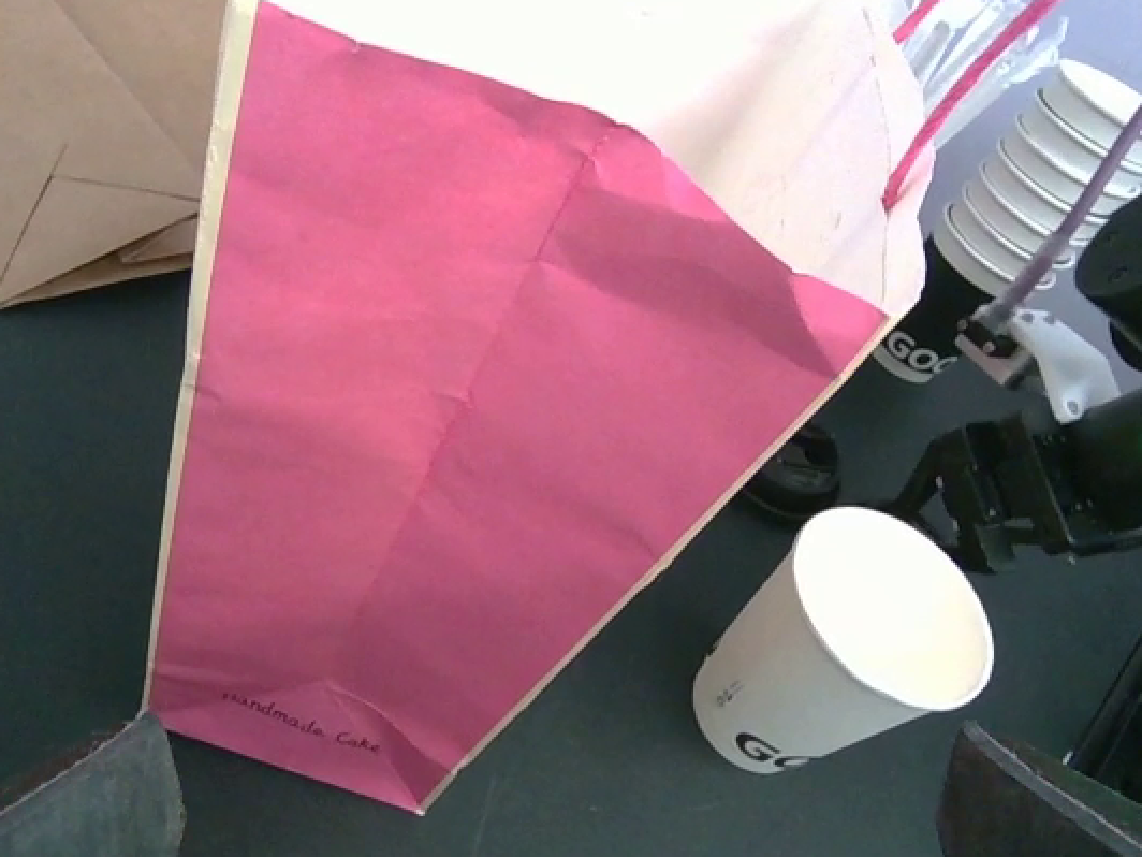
Physically, the cup seen at column 866, row 634 is about 12 cm in length.
For the cup seen at column 866, row 634, the width is 8 cm.
From the viewpoint of this photo, the cup seen at column 866, row 634 is 31 cm away.
